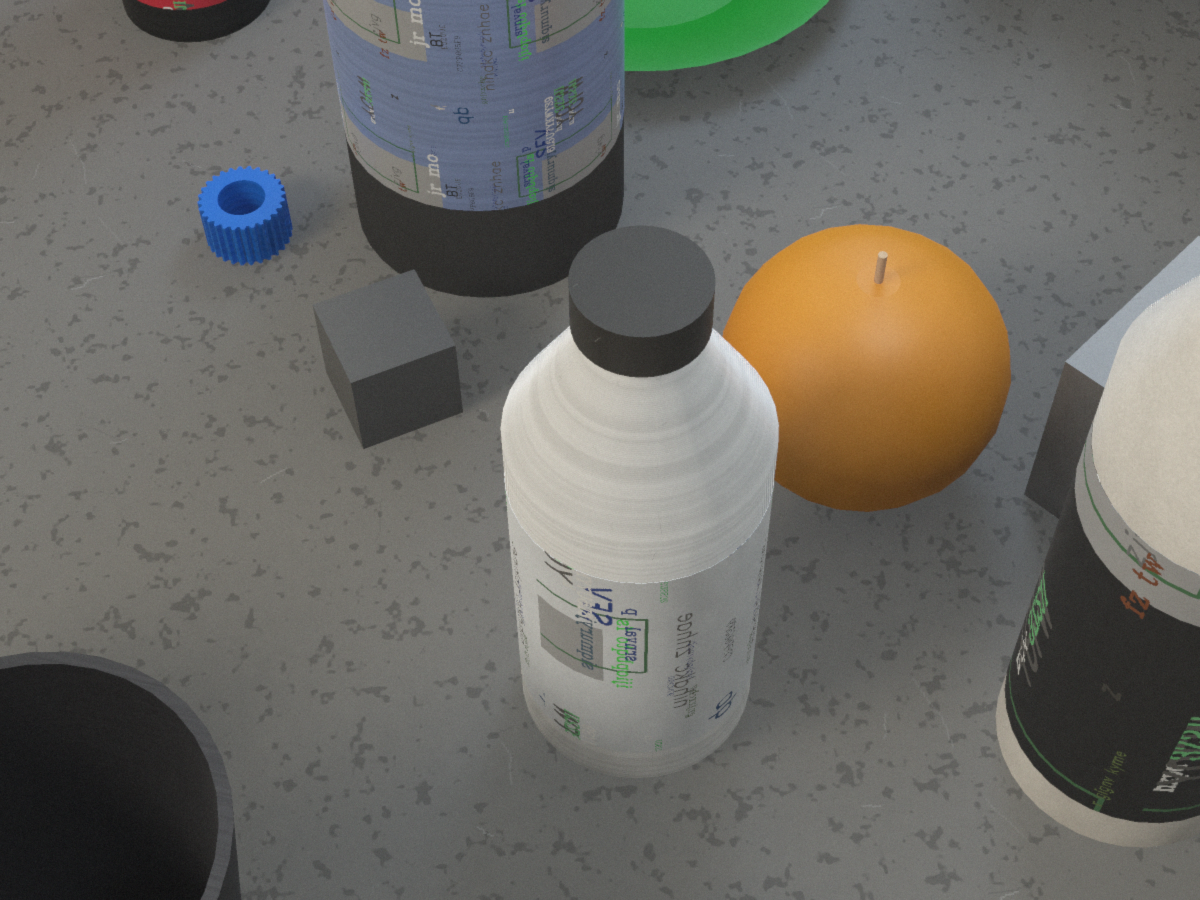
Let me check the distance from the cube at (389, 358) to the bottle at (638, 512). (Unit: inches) 6.3 in
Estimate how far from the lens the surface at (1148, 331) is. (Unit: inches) 15.0 in
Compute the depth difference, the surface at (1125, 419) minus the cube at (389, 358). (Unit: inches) -6.3 in
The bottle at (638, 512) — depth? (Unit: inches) 15.7 in
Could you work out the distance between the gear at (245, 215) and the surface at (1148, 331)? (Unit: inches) 12.3 in
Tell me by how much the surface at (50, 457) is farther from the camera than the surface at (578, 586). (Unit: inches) 5.3 in
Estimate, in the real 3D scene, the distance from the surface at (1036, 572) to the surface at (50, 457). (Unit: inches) 11.5 in
